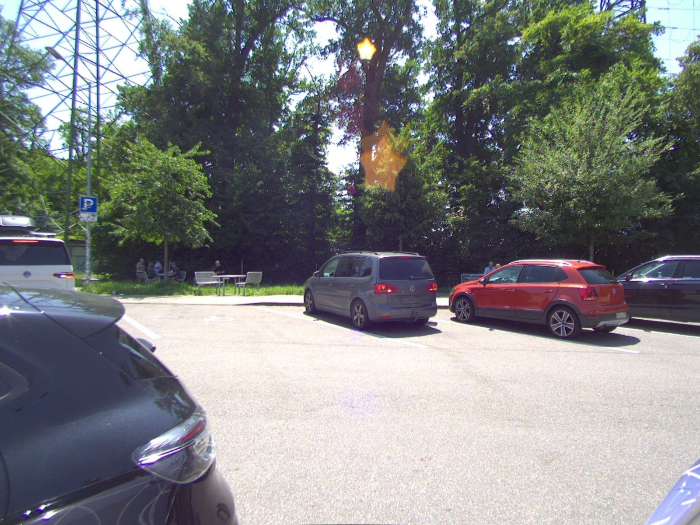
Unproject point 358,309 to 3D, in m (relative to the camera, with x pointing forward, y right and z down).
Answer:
(9.29, 0.18, 0.98)

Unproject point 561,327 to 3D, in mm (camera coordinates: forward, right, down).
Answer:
(8459, 4110, 1223)

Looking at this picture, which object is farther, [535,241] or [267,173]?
[267,173]

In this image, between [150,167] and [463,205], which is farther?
[463,205]

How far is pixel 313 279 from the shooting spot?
1125 centimetres

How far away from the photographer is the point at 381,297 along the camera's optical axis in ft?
28.7

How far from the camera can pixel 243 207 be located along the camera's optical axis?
27284 millimetres

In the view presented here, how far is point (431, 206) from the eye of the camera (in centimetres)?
1783

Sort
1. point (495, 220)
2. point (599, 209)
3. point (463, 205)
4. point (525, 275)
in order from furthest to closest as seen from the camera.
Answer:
1. point (463, 205)
2. point (495, 220)
3. point (599, 209)
4. point (525, 275)

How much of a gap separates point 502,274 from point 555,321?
190 centimetres

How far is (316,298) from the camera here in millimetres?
11134

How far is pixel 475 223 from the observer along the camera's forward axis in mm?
24708

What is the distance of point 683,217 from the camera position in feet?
68.6

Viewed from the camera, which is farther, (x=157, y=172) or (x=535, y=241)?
(x=535, y=241)

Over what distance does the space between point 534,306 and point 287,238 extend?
2520cm

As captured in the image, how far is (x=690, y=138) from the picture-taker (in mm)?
21437

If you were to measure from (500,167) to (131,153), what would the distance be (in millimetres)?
20002

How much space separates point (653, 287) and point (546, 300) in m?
2.89

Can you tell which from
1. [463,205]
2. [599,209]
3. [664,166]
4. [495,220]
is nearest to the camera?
[599,209]

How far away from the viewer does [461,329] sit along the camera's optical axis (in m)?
9.14

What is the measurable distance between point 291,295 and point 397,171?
677cm

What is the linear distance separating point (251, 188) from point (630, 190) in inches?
799

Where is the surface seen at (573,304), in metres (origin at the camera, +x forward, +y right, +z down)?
(8.25, 4.24, 0.76)
